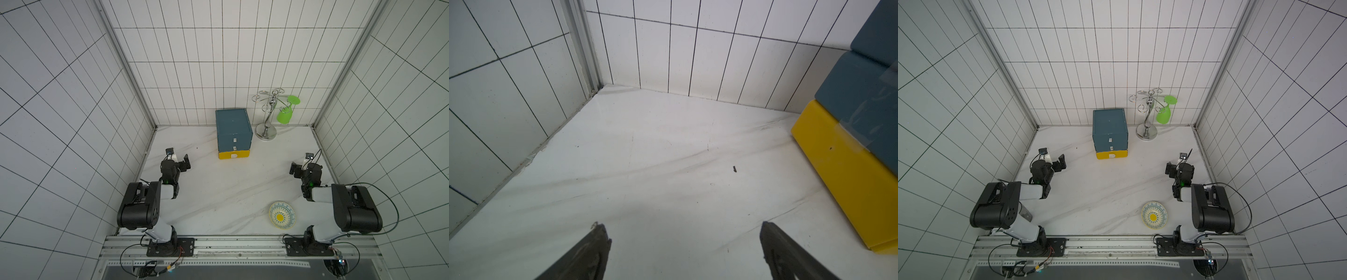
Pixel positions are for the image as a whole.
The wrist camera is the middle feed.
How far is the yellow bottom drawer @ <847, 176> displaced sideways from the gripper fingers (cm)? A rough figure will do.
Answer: right by 22
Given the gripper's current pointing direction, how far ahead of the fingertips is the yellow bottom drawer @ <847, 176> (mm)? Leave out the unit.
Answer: 104
